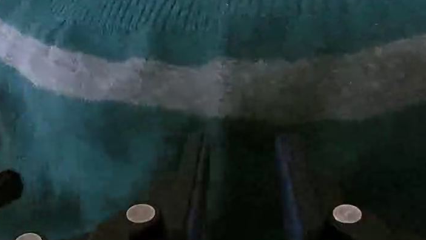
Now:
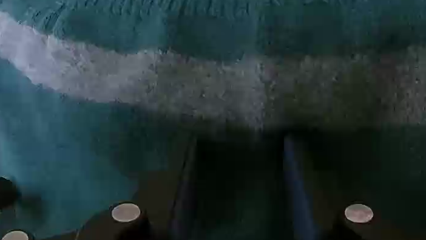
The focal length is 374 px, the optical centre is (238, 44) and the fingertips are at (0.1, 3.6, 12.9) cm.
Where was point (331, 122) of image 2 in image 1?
[276, 114]
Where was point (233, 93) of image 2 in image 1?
[199, 90]
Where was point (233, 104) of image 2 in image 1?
[199, 98]
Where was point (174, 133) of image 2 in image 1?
[156, 125]
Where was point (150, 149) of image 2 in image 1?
[137, 138]
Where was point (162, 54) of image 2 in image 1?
[145, 61]
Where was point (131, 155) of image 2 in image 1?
[122, 144]
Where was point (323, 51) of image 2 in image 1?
[273, 56]
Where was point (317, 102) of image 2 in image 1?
[266, 97]
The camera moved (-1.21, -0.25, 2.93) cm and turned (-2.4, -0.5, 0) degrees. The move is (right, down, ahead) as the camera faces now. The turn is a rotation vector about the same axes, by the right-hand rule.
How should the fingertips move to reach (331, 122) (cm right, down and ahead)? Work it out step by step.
In image 1: (276, 114)
Lens distortion: small
Corrected for the turn = (276, 114) rotated by (2.4, 0.5, 0) degrees = (279, 98)
Disparity in x = 279 - 331 = -52 px
Pixels from centre = 279 - 238 = 41 px
Depth = (focal length · move right - pixels from centre · move ahead) / disparity = (374 · (-1.21) - 41 · 2.93) / (-52) = (-452.54 - 120.13) / (-52) = -572.67 / (-52) = 11.0 cm
Right of the camera = (x - centre x) · depth / focal length = (331 - 238) · 11.0 / 374 = 2.7 cm
Down from the camera = (y - centre y) · depth / focal length = (122 - 44) · 11.0 / 374 = 2.3 cm
Offset = (right, down, depth) - fingertips = (2.7, 2.3, 11.0) - (0.1, 3.6, 12.9) = (2.6, -1.3, -1.9) cm
Is that point where the fingertips would close? maybe
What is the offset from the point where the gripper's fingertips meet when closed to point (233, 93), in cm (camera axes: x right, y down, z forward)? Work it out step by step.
In image 1: (199, 90)
Lens distortion: small
Corrected for the turn = (199, 90) rotated by (2.4, 0.5, 0) degrees = (202, 74)
Disparity in x = 202 - 233 = -31 px
Pixels from centre = 202 - 238 = -36 px
Depth = (focal length · move right - pixels from centre · move ahead) / disparity = (374 · (-1.21) - (-36) · 2.93) / (-31) = (-452.54 - (-105.48)) / (-31) = -347.06 / (-31) = 11.2 cm
Right of the camera = (x - centre x) · depth / focal length = (233 - 238) · 11.2 / 374 = -0.1 cm
Down from the camera = (y - centre y) · depth / focal length = (93 - 44) · 11.2 / 374 = 1.5 cm
Offset = (right, down, depth) - fingertips = (-0.1, 1.5, 11.2) - (0.1, 3.6, 12.9) = (-0.2, -2.1, -1.7) cm
Is that point where the fingertips would close? no
